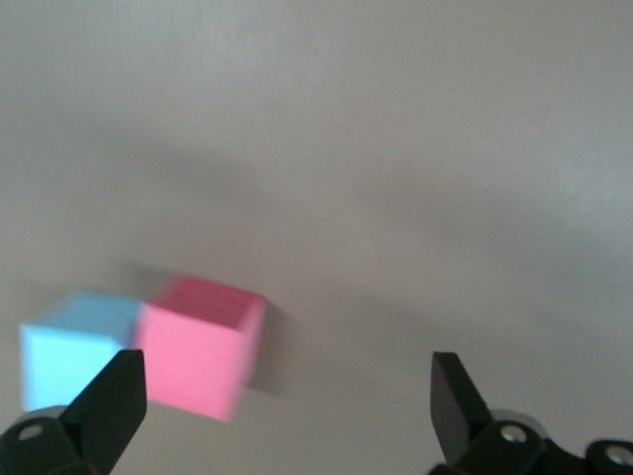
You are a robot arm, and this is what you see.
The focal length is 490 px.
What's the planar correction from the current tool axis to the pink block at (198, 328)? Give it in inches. 2.4 to the left; 1.0 down
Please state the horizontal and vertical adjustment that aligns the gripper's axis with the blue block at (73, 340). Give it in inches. 5.5 to the left; 1.4 down
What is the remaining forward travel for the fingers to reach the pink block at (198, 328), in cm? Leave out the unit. 11.9
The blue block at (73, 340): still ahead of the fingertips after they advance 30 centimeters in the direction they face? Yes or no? no
